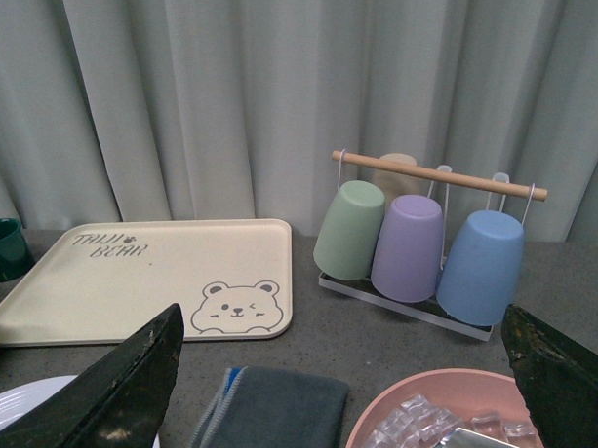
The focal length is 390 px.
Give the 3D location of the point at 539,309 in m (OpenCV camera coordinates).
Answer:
(0.319, 0.113, 0.505)

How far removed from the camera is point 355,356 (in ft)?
1.435

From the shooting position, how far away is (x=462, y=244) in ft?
1.291

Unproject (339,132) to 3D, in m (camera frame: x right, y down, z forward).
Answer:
(0.061, -0.136, 0.581)

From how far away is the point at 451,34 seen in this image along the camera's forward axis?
0.512 metres

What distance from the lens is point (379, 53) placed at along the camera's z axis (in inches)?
21.62

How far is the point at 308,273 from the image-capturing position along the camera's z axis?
1.893ft

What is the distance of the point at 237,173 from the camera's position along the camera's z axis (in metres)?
0.624

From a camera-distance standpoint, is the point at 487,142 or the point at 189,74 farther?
the point at 487,142

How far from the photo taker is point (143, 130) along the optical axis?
0.583 meters

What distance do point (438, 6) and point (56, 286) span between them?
0.640m

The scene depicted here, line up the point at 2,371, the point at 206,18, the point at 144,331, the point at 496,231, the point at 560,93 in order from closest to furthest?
the point at 144,331 < the point at 496,231 < the point at 2,371 < the point at 206,18 < the point at 560,93

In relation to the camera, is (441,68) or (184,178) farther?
(184,178)

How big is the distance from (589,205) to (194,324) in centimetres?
63.7

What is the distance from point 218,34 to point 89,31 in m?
0.161

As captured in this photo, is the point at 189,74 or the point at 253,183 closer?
the point at 189,74

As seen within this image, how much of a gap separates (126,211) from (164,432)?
0.408 meters

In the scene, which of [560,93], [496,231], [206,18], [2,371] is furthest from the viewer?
[560,93]

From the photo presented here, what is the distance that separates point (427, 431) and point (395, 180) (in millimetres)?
313

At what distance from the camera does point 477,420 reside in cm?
29.8

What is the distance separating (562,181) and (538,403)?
63.5cm

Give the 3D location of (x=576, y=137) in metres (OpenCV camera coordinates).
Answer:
(0.407, -0.127, 0.562)

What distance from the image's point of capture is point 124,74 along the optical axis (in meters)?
0.531
